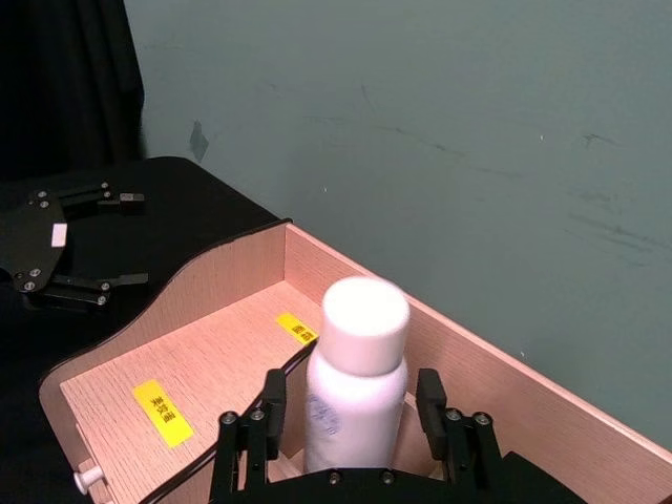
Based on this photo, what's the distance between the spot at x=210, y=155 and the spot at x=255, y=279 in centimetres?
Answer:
47.4 centimeters
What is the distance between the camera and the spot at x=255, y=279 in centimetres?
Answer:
32.4 centimeters
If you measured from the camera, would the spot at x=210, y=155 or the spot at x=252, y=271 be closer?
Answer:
the spot at x=252, y=271
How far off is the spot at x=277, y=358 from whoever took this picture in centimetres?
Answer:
27.5 centimeters
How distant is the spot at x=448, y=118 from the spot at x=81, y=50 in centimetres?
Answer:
75.6 centimeters
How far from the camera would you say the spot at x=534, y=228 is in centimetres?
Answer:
34.6 centimeters
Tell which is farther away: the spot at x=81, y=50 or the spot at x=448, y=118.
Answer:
the spot at x=81, y=50
